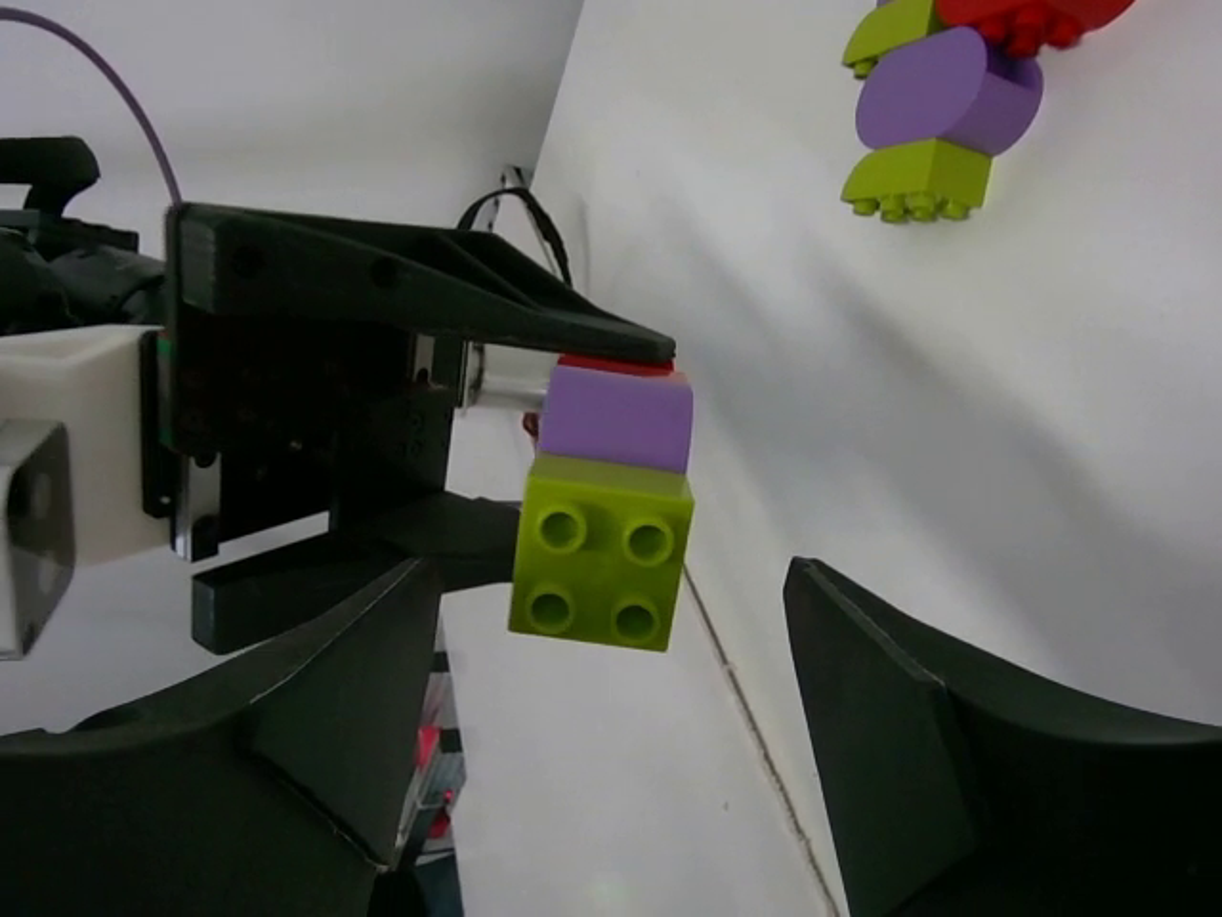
Q1. If this scene were split into depth-ordered layers for compositing, would the layer for the green lego at <604, 526> sit below the layer for the purple lego at <944, 86>?
A1. No.

Q2. Suppose scene points in front of the lens get negative z values. Which object's z is the minimum of the two, the purple lego at <944, 86> or the green lego at <604, 526>?
A2. The purple lego.

